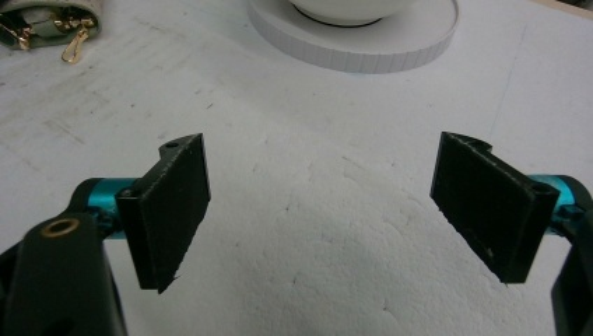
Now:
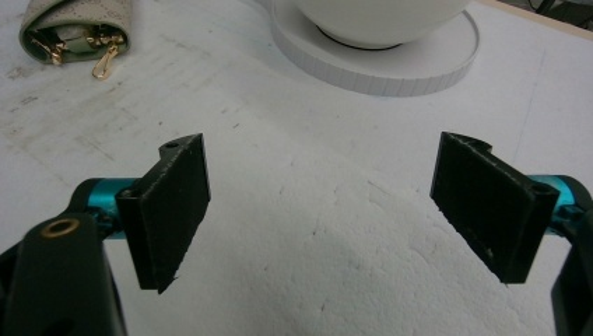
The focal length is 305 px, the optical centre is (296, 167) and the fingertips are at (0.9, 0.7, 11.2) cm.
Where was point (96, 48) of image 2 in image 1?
[65, 32]
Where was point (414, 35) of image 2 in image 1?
[393, 9]
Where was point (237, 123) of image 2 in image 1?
[210, 104]
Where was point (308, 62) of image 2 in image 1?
[284, 41]
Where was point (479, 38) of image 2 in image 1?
[458, 11]
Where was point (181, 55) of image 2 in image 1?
[154, 37]
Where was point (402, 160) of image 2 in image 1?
[378, 135]
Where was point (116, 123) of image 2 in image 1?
[87, 107]
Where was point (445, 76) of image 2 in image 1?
[422, 51]
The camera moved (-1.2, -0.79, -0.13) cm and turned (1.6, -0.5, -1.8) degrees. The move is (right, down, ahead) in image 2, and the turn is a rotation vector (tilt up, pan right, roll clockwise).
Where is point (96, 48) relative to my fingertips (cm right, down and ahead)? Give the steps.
Match in image 1: (65, 32)
Lens distortion: small
Corrected for the turn = (65, 32) rotated by (-1.6, 0.5, 1.8) degrees = (76, 36)
Disparity in x = 76 - 96 = -20 px
Pixels from centre = 76 - 296 = -220 px
Depth = (focal length × move right - pixels from centre × move ahead) / disparity = (305 × (-1.2) - (-220) × (-0.13)) / (-20) = (-366 - 28.6) / (-20) = -394.6 / (-20) = 19.7 cm
Right of the camera = (x - centre x) × depth / focal length = (96 - 296) × 19.7 / 305 = -12.9 cm
Down from the camera = (y - centre y) × depth / focal length = (48 - 167) × 19.7 / 305 = -7.7 cm
From the fingertips = (right, down, depth) - fingertips = (-12.9, -7.7, 19.7) - (0.9, 0.7, 11.2) = (-13.8, -8.4, 8.5) cm
Is that point where the fingertips would close? no
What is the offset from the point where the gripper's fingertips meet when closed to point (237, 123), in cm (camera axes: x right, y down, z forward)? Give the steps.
Match in image 1: (210, 104)
Lens distortion: small
Corrected for the turn = (210, 104) rotated by (-1.6, 0.5, 1.8) degrees = (215, 110)
Disparity in x = 215 - 237 = -22 px
Pixels from centre = 215 - 296 = -81 px
Depth = (focal length × move right - pixels from centre × move ahead) / disparity = (305 × (-1.2) - (-81) × (-0.13)) / (-22) = (-366 - 10.53) / (-22) = -376.53 / (-22) = 17.1 cm
Right of the camera = (x - centre x) × depth / focal length = (237 - 296) × 17.1 / 305 = -3.3 cm
Down from the camera = (y - centre y) × depth / focal length = (123 - 167) × 17.1 / 305 = -2.5 cm
From the fingertips = (right, down, depth) - fingertips = (-3.3, -2.5, 17.1) - (0.9, 0.7, 11.2) = (-4.2, -3.2, 5.9) cm
Is that point where the fingertips would close? no
